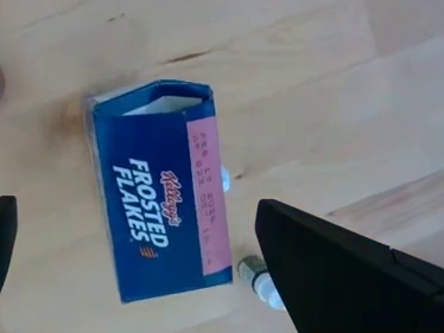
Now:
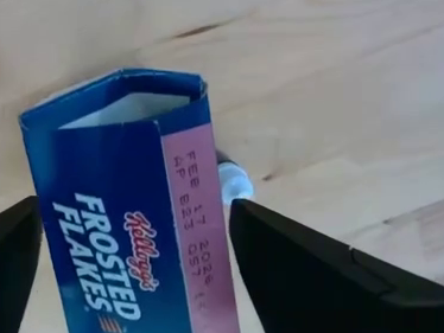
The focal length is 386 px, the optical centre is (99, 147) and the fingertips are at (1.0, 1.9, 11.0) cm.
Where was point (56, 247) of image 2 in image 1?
[111, 196]
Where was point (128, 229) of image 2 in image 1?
[163, 183]
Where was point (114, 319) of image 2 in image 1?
[150, 247]
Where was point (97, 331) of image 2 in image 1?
[138, 256]
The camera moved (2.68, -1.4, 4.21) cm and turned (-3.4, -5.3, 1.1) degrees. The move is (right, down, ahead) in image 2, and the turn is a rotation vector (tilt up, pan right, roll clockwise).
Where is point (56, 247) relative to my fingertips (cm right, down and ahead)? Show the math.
In image 1: (111, 196)
Lens distortion: small
Without the rotation = (111, 196) rotated by (3.4, 5.3, -1.1) degrees = (148, 173)
Disparity in x = 148 - 56 = 92 px
Pixels from centre = 148 - 99 = 49 px
Depth = (focal length * move right - pixels from centre * move ahead) / disparity = (386 * 2.68 - 49 * 4.21) / 92 = (1034.48 - 206.29) / 92 = 828.19 / 92 = 9.0 cm
Right of the camera = (x - centre x) * depth / focal length = (56 - 99) * 9.0 / 386 = -1.0 cm
Down from the camera = (y - centre y) * depth / focal length = (247 - 147) * 9.0 / 386 = 2.3 cm
From the fingertips = (right, down, depth) - fingertips = (-1.0, 2.3, 9.0) - (1.0, 1.9, 11.0) = (-2.0, 0.4, -2.0) cm
Between the fingers? maybe
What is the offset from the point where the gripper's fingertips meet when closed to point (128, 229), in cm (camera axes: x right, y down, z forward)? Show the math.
In image 1: (163, 183)
Lens distortion: small
Without the rotation = (163, 183) rotated by (3.4, 5.3, -1.1) degrees = (201, 159)
Disparity in x = 201 - 128 = 73 px
Pixels from centre = 201 - 99 = 102 px
Depth = (focal length * move right - pixels from centre * move ahead) / disparity = (386 * 2.68 - 102 * 4.21) / 73 = (1034.48 - 429.42) / 73 = 605.06 / 73 = 8.3 cm
Right of the camera = (x - centre x) * depth / focal length = (128 - 99) * 8.3 / 386 = 0.6 cm
Down from the camera = (y - centre y) * depth / focal length = (229 - 147) * 8.3 / 386 = 1.8 cm
From the fingertips = (right, down, depth) - fingertips = (0.6, 1.8, 8.3) - (1.0, 1.9, 11.0) = (-0.4, -0.1, -2.7) cm
Between the fingers? maybe
